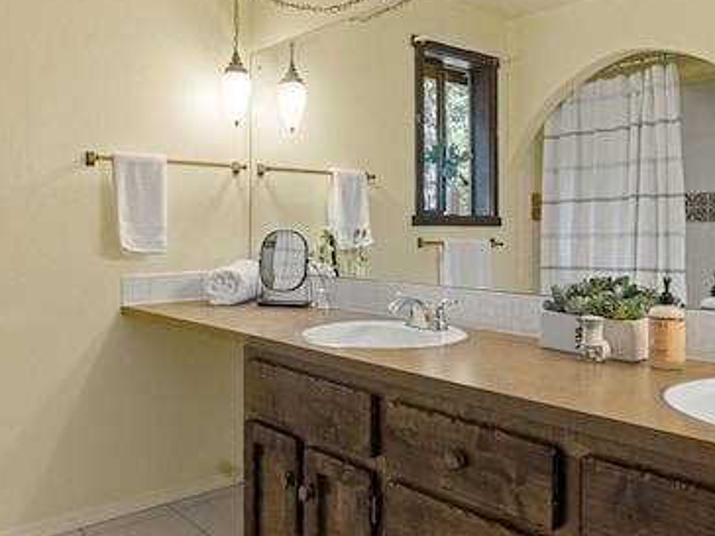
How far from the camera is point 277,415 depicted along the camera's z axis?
5.78 ft

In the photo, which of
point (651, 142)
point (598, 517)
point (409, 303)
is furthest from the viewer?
point (409, 303)

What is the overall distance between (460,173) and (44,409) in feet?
5.61

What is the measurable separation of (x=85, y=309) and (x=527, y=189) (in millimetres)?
1658

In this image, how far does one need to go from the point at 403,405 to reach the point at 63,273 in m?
1.56

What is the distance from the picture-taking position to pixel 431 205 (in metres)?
2.20

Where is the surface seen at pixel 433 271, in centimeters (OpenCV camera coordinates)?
(25, 1, 222)

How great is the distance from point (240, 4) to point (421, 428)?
2193mm

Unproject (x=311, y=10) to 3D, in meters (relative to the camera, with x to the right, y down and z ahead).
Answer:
(-0.18, -1.02, 2.56)

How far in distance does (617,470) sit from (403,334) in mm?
960

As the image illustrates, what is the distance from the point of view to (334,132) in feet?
8.30

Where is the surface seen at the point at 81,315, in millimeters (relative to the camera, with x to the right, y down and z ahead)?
(-1037, 174, 2460)

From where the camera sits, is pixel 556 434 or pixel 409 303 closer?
pixel 556 434

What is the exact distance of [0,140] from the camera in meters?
2.22

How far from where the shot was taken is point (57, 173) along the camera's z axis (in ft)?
7.75

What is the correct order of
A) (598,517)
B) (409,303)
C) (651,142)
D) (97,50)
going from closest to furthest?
(598,517) < (651,142) < (409,303) < (97,50)

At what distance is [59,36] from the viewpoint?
2.34 metres

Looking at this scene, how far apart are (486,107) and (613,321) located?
2.70 ft

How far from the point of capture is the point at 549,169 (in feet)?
6.11

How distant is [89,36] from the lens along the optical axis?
2.41 metres

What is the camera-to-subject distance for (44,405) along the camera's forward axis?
2402 millimetres

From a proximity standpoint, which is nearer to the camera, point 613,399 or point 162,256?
point 613,399
